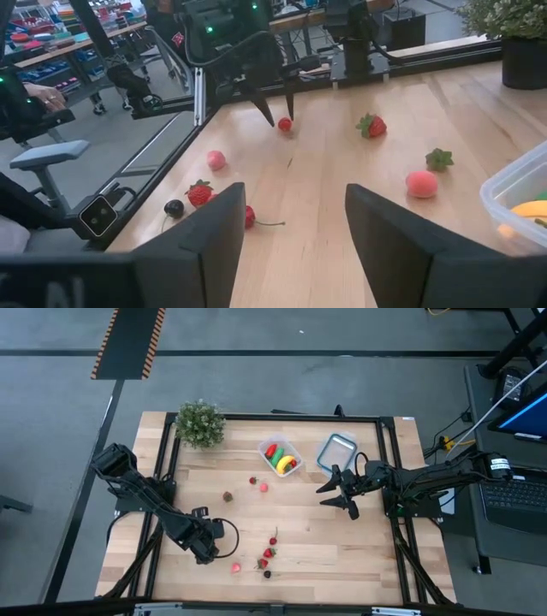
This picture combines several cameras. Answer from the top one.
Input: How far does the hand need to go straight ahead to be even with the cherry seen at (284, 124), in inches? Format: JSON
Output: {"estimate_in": 16.1}
